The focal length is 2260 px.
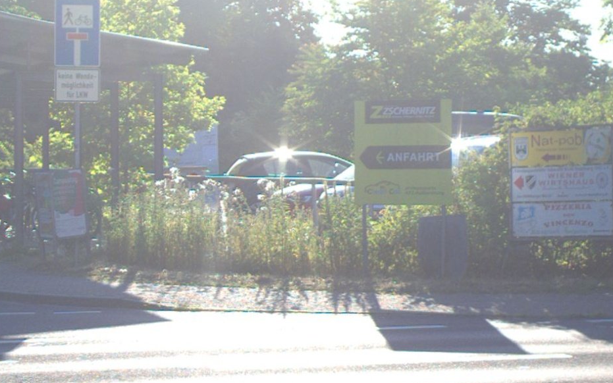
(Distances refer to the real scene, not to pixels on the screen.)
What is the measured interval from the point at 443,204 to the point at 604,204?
6.24 feet

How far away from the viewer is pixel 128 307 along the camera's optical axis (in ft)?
80.7

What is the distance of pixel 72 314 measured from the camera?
24970mm

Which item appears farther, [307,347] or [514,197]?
[514,197]

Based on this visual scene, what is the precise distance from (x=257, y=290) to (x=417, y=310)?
2568mm

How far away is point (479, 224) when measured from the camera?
1064 inches

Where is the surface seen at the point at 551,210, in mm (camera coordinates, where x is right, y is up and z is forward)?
(2924, -226, 27095)

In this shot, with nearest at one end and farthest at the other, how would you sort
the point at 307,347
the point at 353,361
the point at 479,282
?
1. the point at 353,361
2. the point at 307,347
3. the point at 479,282

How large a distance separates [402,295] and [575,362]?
6.84m

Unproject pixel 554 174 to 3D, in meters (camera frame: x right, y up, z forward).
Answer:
(2.95, 0.21, 27.03)

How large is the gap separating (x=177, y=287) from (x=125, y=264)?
4.10 m

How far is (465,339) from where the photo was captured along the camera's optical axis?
69.6 ft

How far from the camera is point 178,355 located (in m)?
20.1

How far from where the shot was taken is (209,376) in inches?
704

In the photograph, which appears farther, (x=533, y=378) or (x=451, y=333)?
(x=451, y=333)

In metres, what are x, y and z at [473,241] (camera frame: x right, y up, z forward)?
(1.98, -0.59, 26.96)

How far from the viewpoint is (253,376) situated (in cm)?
1779

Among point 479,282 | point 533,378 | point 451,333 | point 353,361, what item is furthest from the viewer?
point 479,282

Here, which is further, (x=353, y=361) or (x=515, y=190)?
(x=515, y=190)

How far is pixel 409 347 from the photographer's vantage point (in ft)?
67.7

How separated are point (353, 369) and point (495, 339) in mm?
3147

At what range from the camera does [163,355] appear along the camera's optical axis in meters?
20.0

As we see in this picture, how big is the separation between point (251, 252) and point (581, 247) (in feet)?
14.8
